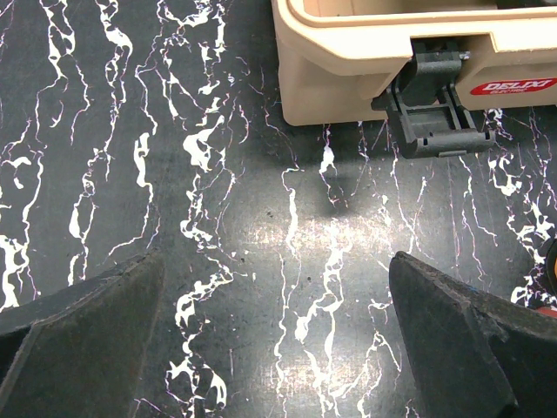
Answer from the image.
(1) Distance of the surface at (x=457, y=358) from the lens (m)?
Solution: Approximately 0.093 m.
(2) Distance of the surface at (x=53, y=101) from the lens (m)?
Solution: Approximately 0.358 m.
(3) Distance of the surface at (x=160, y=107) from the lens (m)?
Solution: Approximately 0.366 m.
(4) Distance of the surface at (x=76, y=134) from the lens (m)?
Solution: Approximately 0.354 m.
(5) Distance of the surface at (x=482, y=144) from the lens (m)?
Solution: Approximately 0.219 m.
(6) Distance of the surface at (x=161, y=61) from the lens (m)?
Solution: Approximately 0.374 m.
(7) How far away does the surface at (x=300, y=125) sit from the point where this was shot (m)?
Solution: Approximately 0.375 m.
